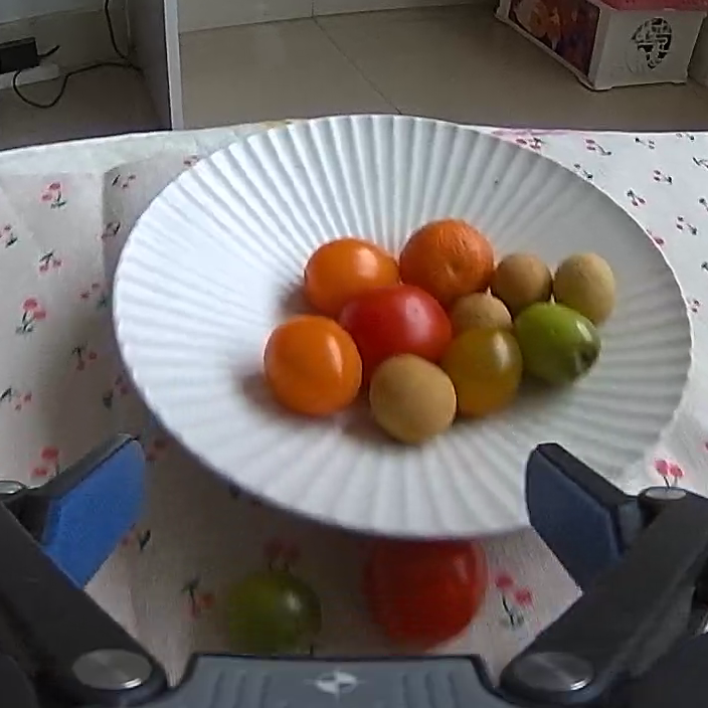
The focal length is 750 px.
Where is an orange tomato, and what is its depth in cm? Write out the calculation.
Pixel: (314, 364)
Edges: (312, 314), (312, 417)
Size in the image = 417 - 314 = 103 px
Physical size ≈ 3.3 cm
Distance from the camera = focal length * physical size / size in the image = 750 * 3.3 / 103 = 24.0 cm
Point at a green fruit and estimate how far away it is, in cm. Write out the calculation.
Pixel: (557, 342)
Edges: (549, 303), (569, 384)
Size in the image = sqrt((569 - 549)^2 + (384 - 303)^2) = 83 px
Physical size ≈ 2.9 cm
Distance from the camera = focal length * physical size / size in the image = 750 * 2.9 / 83 = 26.2 cm
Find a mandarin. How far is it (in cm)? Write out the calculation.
Pixel: (447, 258)
Edges: (408, 237), (488, 283)
Size in the image = sqrt((488 - 408)^2 + (283 - 237)^2) = 92 px
Physical size ≈ 3.5 cm
Distance from the camera = focal length * physical size / size in the image = 750 * 3.5 / 92 = 28.5 cm
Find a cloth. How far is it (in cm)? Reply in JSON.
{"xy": [182, 556], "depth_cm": 22.4}
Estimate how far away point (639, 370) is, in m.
0.25
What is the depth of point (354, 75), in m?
1.17
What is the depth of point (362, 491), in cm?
20.9
